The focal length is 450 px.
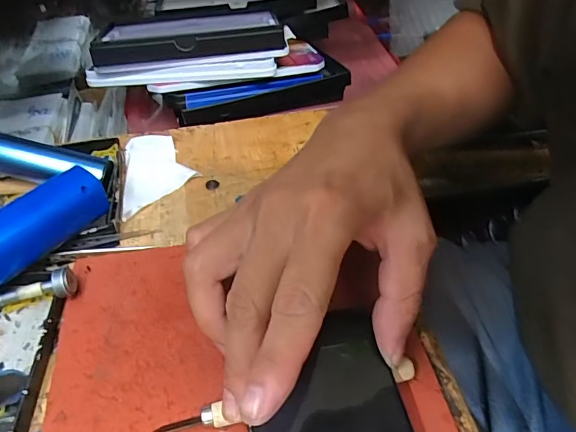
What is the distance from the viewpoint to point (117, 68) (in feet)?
1.280

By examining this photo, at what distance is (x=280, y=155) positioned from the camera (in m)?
0.373

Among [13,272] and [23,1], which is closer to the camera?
[13,272]

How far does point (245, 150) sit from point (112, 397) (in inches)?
8.54

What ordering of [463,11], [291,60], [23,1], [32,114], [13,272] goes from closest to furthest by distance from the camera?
[13,272] < [463,11] < [291,60] < [32,114] < [23,1]

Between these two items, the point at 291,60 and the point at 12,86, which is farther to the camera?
the point at 12,86

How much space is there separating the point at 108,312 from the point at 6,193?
147 millimetres

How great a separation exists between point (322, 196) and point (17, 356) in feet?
0.656

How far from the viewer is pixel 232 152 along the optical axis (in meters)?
0.378

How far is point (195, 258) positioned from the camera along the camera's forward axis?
216 mm

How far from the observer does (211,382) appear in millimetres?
242

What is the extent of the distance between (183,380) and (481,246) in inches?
14.40

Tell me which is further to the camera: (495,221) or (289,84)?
(495,221)

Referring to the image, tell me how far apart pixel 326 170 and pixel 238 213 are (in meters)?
0.051

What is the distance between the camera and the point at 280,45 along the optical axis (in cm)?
39.7

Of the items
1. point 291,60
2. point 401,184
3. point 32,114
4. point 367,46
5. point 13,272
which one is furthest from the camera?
point 367,46

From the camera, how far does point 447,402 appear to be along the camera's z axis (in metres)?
0.240

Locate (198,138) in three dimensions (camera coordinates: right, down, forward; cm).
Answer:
(-8.1, -7.0, 39.2)

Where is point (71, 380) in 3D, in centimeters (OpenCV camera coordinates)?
(-11.9, 9.0, 24.1)

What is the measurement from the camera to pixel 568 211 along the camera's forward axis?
0.321m

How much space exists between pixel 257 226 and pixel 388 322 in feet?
0.258

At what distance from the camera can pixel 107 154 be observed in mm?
366

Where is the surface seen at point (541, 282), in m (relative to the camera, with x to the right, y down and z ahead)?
(0.206, 0.054, 0.384)
